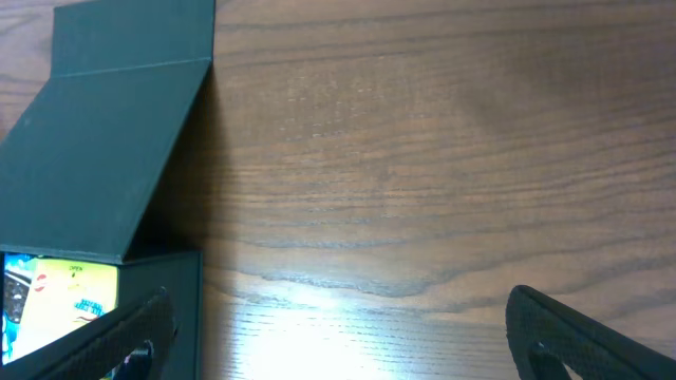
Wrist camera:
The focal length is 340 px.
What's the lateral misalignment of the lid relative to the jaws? 20.9cm to the left.
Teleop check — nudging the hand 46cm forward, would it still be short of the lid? No.
